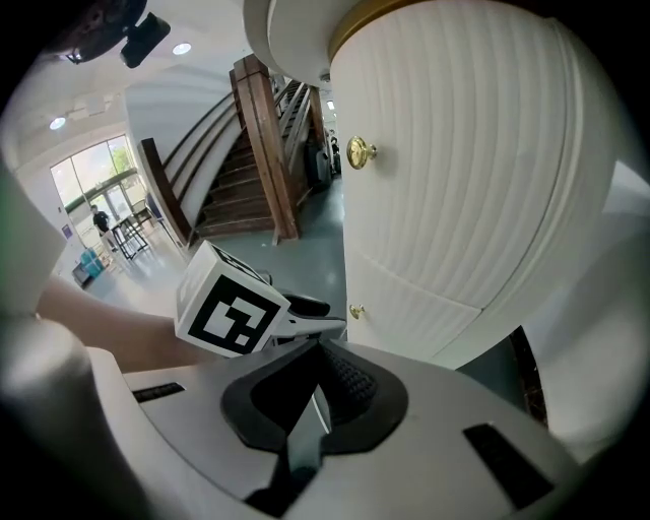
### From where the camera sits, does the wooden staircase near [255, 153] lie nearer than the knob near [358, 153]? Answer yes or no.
no

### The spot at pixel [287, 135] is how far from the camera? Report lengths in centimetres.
around 115.5 centimetres

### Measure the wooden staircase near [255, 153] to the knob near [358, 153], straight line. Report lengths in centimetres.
around 98.2 centimetres

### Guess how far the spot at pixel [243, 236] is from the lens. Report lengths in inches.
around 52.4 inches

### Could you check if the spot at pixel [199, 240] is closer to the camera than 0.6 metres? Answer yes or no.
no

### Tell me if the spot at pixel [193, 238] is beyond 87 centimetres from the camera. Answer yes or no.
yes

